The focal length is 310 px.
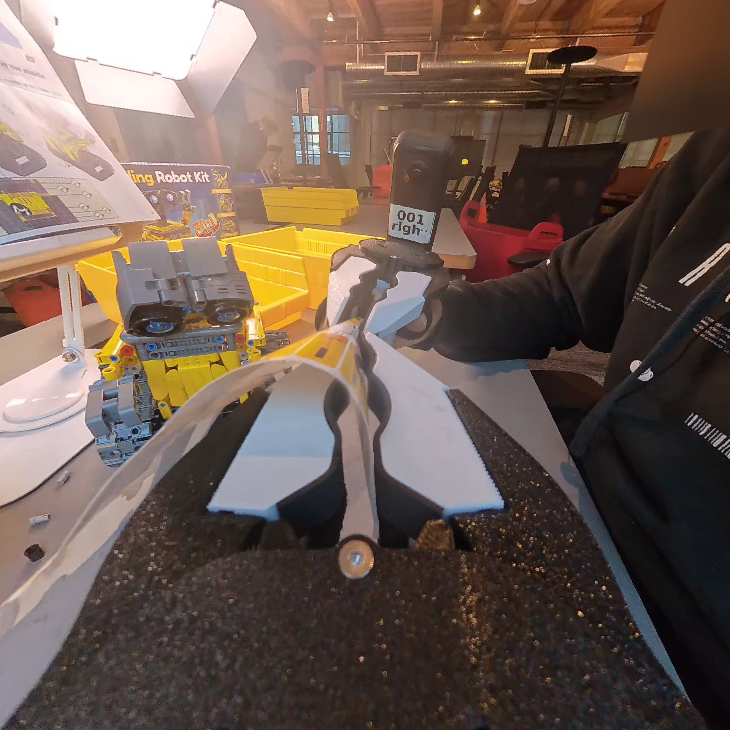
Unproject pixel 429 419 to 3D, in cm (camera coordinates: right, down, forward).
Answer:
(1.8, 1.5, 8.6)

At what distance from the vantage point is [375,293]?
9.81 inches

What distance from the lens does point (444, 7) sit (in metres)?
4.376

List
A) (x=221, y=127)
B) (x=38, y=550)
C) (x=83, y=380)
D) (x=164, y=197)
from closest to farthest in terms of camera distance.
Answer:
(x=38, y=550) < (x=83, y=380) < (x=164, y=197) < (x=221, y=127)

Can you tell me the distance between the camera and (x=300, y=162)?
4.667m

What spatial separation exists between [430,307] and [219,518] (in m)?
0.219

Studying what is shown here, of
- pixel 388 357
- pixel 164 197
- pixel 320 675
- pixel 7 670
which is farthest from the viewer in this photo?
pixel 164 197

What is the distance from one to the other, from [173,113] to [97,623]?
83.8cm

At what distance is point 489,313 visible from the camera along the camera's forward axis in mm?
371

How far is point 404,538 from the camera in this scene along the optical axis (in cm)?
21.6

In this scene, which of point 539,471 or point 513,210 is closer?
point 539,471

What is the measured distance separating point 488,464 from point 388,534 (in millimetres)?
176

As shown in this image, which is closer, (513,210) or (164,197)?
(164,197)

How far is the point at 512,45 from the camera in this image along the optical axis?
15.950 ft

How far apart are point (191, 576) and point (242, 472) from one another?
0.023m

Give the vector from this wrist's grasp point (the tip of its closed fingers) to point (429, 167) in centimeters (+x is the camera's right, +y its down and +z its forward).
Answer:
(4.8, -13.4, 7.7)

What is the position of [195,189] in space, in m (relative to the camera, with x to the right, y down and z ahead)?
(-0.347, -0.359, 0.628)

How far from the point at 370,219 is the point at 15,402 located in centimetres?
111.3

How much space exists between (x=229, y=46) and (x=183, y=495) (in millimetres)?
746

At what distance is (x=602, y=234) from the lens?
0.338 meters

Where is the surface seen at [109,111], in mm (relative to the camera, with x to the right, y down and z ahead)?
(-444, -441, 532)

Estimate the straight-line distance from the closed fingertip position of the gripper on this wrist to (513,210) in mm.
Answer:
1484

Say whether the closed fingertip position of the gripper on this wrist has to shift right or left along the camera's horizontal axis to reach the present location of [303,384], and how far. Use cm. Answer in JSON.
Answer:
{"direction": "left", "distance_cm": 2.0}

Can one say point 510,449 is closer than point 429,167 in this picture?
Yes

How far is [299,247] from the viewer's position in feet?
2.474

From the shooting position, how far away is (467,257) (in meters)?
0.708

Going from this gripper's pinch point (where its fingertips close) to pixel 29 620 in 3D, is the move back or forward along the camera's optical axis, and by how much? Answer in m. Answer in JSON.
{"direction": "forward", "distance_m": 0.022}
